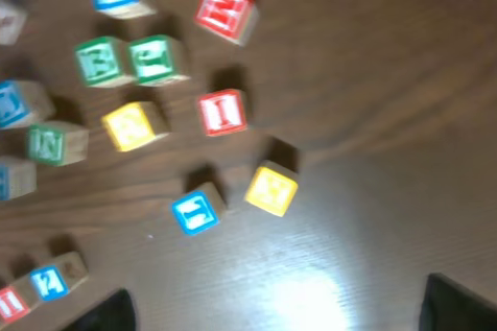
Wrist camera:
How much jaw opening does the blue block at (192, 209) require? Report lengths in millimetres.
32 millimetres.
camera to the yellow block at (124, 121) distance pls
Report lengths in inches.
10.3 inches.
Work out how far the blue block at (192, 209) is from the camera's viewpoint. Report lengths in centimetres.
27.3 centimetres.
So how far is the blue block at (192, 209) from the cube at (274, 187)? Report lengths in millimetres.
69 millimetres.
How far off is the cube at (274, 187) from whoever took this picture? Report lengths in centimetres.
26.1 centimetres.
